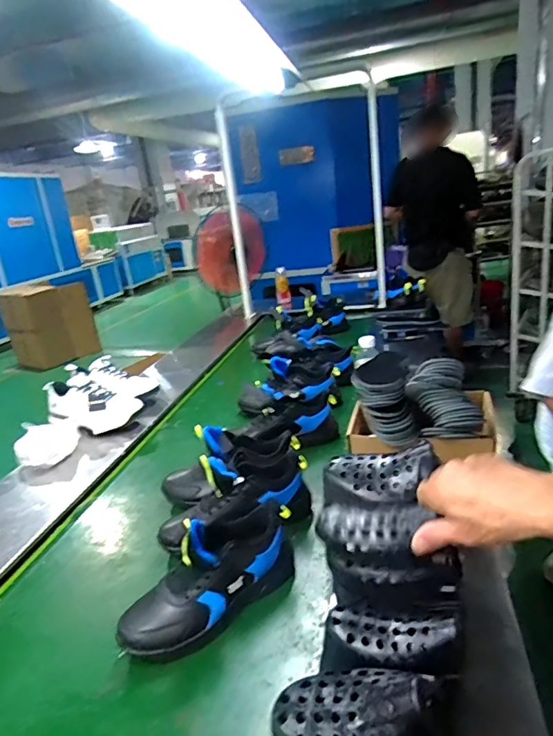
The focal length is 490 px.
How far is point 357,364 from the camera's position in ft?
3.829

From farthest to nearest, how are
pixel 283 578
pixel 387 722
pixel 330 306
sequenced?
1. pixel 330 306
2. pixel 283 578
3. pixel 387 722

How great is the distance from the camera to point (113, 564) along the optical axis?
0.853 metres

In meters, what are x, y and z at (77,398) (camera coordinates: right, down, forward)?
(-0.552, 0.085, 1.342)

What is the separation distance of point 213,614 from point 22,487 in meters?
0.651

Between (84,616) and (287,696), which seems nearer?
(287,696)

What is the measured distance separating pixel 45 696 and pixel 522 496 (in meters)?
0.635

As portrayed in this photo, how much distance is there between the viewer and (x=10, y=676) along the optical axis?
0.659 meters

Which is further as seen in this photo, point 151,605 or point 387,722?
point 151,605

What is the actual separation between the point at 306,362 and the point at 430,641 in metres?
1.113

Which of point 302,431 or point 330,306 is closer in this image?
point 302,431

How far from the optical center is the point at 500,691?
0.529 m

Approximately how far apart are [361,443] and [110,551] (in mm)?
507

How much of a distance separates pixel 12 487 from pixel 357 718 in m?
0.988

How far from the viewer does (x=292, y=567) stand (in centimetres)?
78.3

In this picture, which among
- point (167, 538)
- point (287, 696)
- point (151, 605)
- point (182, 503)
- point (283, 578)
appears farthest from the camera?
point (182, 503)

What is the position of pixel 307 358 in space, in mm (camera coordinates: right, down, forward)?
(96, -29, 1511)

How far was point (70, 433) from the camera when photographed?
4.168 ft

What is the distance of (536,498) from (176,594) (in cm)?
50.5

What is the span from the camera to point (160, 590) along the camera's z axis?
0.691 meters

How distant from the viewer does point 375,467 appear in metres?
0.657

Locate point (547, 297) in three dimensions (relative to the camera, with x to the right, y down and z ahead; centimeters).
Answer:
(143.0, -37.1, 256.4)

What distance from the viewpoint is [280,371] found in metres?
1.387
